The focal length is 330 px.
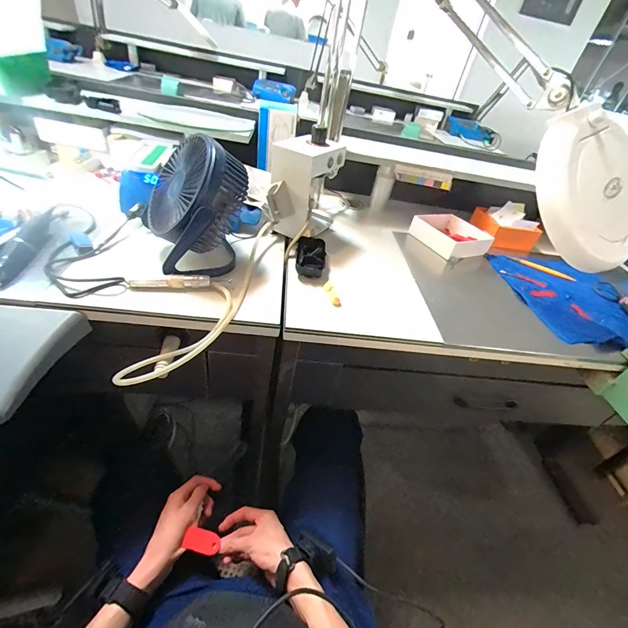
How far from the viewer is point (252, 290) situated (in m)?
0.523

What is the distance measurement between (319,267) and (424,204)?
1.589ft

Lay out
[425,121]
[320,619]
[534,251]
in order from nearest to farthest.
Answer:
[320,619] < [534,251] < [425,121]

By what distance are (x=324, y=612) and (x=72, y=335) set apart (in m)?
0.473

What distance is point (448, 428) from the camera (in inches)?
54.17

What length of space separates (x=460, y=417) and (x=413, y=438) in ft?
0.770

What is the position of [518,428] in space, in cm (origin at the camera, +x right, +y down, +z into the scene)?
(86.1, 48.3, 139.4)

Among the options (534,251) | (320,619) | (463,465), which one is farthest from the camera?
(463,465)

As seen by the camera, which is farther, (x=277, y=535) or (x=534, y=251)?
(x=534, y=251)

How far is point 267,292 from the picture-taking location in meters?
0.530

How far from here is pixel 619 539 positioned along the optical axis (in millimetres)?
1121

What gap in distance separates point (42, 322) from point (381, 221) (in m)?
0.753

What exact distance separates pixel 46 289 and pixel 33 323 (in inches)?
1.86

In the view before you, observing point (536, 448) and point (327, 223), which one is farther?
point (536, 448)

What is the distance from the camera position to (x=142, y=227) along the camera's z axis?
1.942 feet

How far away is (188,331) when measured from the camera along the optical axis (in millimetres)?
477

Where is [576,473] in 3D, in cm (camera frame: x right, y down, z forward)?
(99.2, 60.3, 124.8)

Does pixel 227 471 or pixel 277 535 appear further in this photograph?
pixel 227 471

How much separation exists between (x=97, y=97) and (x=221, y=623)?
36.33 inches

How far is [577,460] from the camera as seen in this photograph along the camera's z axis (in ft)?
4.140

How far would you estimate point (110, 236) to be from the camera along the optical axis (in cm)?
53.4

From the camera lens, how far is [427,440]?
1.319 m

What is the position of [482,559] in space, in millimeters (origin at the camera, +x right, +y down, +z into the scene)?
(506, 735, 991)
